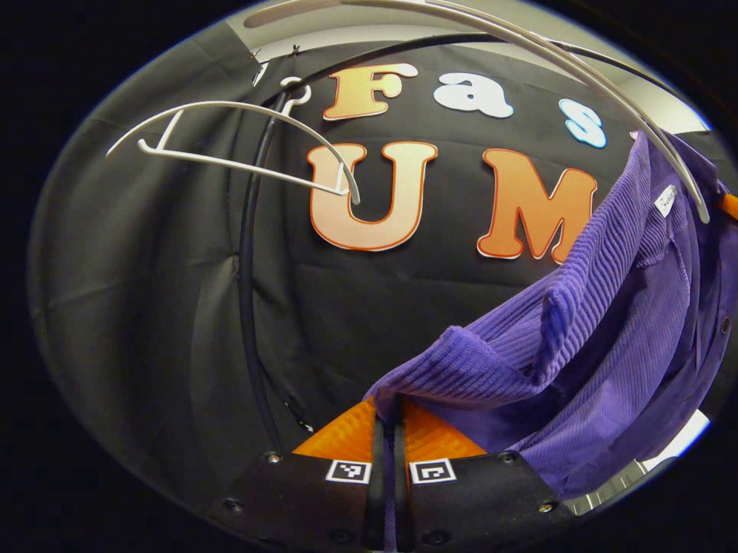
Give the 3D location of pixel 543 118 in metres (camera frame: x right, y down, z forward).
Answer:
(0.499, -0.545, 0.435)

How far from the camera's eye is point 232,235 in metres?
0.646

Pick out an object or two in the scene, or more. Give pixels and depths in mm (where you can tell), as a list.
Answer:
- bare white hanger (231, 145)
- purple ribbed garment (593, 329)
- black upright pole (247, 292): 253 mm

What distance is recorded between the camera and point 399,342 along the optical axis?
0.608 m

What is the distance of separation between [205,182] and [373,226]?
506 millimetres

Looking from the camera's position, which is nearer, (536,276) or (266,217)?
(536,276)

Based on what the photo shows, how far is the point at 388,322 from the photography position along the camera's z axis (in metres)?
0.608

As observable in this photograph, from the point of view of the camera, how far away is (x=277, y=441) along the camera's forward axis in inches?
10.57

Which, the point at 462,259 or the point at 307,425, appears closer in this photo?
the point at 462,259

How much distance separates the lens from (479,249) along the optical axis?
524 mm

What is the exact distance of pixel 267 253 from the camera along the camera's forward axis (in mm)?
676

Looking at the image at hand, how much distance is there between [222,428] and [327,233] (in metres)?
0.711

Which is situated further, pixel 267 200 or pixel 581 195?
pixel 267 200

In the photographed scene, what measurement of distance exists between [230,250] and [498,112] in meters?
0.889

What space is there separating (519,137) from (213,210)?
0.868m

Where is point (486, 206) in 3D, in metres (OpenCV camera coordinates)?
(0.272, -0.191, 0.510)

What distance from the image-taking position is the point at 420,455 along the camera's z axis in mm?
69

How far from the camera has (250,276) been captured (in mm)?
259
